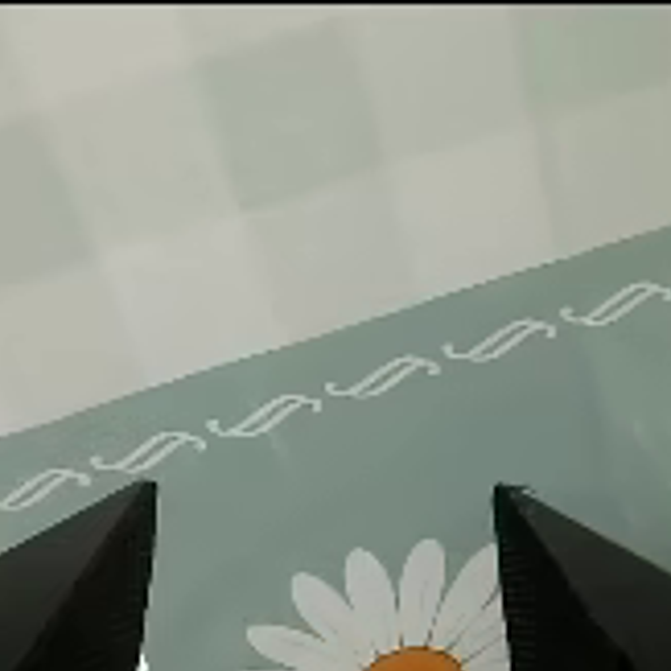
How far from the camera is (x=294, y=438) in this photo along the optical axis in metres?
0.284

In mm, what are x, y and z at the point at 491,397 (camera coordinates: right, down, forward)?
(45, 18, 287)

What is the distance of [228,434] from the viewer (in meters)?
0.281

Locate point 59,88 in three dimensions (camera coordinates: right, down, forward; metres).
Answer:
(-0.067, -0.060, 0.242)

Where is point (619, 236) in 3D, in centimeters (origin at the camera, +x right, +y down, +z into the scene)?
(7.9, -2.7, 27.5)

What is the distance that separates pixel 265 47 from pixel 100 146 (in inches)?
1.87

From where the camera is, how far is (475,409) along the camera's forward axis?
0.945 ft

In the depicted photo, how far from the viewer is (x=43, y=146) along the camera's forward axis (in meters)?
0.246

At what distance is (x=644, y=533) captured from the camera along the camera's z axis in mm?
312

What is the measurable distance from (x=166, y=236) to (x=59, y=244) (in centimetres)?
2.7

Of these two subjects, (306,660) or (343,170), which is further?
(306,660)

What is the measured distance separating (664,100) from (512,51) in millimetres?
44

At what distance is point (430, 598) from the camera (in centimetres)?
31.0

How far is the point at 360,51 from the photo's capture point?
0.248m

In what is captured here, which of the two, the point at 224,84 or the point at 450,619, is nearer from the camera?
the point at 224,84

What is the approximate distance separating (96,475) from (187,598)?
50mm

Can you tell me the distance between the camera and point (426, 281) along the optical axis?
10.71 inches

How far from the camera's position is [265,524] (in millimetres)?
293

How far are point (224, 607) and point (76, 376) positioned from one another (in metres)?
0.087

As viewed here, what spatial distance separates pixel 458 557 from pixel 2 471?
13.9 centimetres

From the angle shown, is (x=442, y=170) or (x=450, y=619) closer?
(x=442, y=170)
